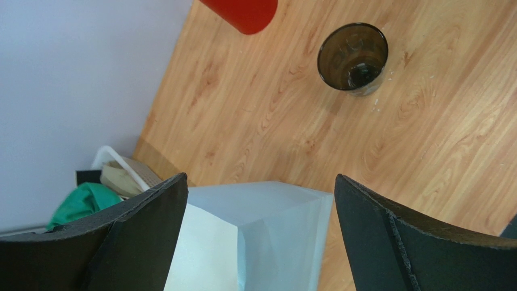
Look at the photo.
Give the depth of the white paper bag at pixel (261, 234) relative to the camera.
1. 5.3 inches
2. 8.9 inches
2
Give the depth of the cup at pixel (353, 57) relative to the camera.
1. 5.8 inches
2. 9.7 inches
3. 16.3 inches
3
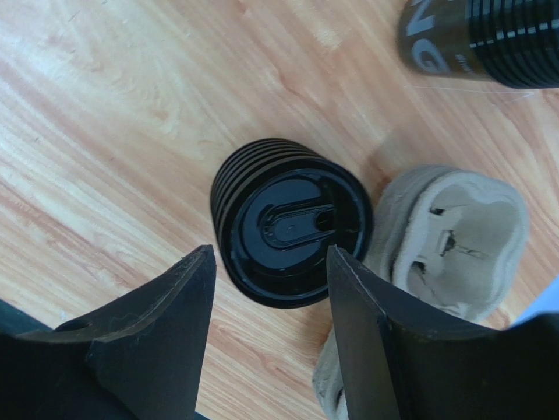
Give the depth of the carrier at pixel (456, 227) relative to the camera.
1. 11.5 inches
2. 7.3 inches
1
